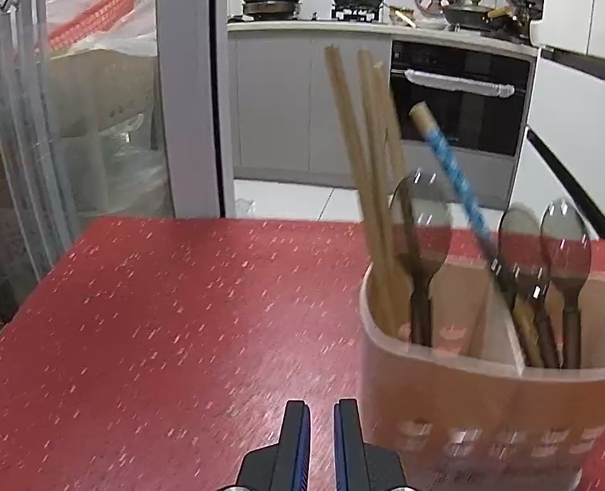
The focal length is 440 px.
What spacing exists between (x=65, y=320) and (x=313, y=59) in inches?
66.65

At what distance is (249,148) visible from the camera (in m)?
2.085

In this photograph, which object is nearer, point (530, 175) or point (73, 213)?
point (73, 213)

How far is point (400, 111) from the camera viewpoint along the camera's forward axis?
5.919 feet

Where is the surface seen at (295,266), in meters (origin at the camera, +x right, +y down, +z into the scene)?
(-0.008, 0.022, 0.458)

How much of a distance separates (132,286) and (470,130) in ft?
5.582

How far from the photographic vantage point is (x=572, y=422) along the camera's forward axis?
0.166 meters

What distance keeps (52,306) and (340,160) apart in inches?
67.47

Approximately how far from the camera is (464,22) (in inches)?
66.30

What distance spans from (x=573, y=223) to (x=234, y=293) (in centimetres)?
30.3

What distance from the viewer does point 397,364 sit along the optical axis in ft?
0.538

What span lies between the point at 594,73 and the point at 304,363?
866 mm

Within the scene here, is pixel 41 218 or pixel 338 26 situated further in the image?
pixel 338 26

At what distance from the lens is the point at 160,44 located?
18.45 inches

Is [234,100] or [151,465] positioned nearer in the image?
[151,465]

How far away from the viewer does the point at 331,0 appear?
1.894 metres

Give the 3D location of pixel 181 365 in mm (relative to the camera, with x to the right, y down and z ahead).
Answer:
(-97, 94, 330)

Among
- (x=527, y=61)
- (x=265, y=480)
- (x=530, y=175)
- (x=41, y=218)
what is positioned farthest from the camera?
(x=527, y=61)

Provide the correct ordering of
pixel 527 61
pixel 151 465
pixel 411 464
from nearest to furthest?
pixel 411 464 → pixel 151 465 → pixel 527 61

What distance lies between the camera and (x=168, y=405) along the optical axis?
0.963 ft

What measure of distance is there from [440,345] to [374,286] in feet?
0.188

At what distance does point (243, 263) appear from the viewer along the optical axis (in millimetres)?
465

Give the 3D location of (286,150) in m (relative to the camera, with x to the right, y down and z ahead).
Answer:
(-0.077, -0.453, 2.043)
